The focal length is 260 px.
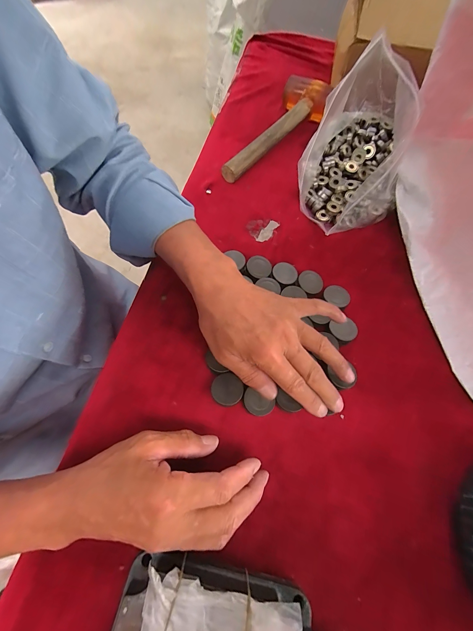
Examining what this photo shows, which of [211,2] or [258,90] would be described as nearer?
[258,90]

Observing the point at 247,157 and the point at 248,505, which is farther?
the point at 247,157

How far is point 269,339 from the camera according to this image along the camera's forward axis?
0.236 metres

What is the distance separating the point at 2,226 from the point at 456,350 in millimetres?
474

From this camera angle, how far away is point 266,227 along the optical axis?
39.3 cm

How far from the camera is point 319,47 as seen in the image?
0.652m

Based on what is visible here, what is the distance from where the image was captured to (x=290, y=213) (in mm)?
402

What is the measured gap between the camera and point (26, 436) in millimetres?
366

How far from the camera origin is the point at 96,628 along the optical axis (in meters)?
0.205

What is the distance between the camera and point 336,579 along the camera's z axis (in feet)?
0.739

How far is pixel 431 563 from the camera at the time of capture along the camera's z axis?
9.05 inches

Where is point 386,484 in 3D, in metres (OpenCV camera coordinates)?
(0.146, 0.165, 0.258)

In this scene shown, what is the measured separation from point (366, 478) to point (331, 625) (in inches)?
4.46

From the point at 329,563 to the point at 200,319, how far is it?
243 millimetres

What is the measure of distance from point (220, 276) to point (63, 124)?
18.8 cm

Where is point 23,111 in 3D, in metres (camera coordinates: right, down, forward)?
(-0.169, -0.162, 0.210)

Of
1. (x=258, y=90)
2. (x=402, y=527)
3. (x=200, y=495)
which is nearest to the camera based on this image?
(x=200, y=495)

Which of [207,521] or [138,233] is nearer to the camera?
[207,521]

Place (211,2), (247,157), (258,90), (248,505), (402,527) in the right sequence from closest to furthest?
(248,505) < (402,527) < (247,157) < (258,90) < (211,2)

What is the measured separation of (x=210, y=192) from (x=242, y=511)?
16.16 inches

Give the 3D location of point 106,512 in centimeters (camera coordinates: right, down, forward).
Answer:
(-9.3, 14.1, 18.9)

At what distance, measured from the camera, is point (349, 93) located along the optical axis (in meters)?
0.361

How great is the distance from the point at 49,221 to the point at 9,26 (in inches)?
5.08
